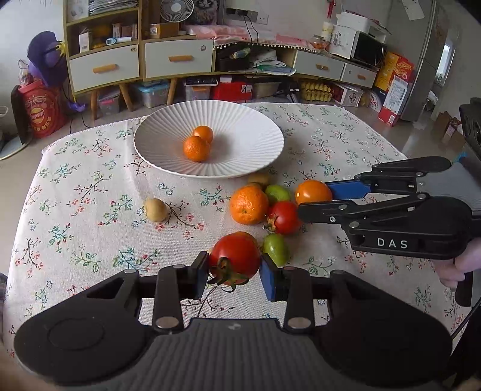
Input: What's the distance from my viewpoint to the red tomato located at (235, 256) (centimetres)?
Output: 13 cm.
Input: Does the lone kiwi located at (155, 210) measure less than 5 cm from side to side?
Output: Yep.
Input: what is distance between the lone kiwi located at (155, 210) and the red tomato located at (235, 256)
Report lengths in centimetres.
Output: 13 cm.
Input: Can you measure the floral tablecloth located at (90, 186) to the white ribbed plate located at (258, 132) (centimetres)?
Output: 26 cm.
Input: Need depth of the floral tablecloth located at (90, 186) from the camera. Report lengths in centimetres.
Output: 26 cm.
